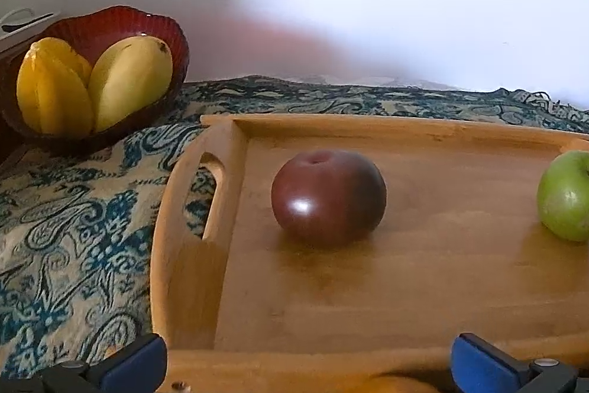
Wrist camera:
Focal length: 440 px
Query: To push the dark red apple at pixel [329, 196] away from the green apple at pixel [578, 194], should I put my hand on the left or right side of the dark red apple at pixel [329, 196], as seen from the camera? Format: JSON
Result: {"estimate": "right"}
Query: If the dark red apple at pixel [329, 196] were turned to face away from the green apple at pixel [578, 194], which way would it face in the image, right or left? Format: JSON
Result: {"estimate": "left"}
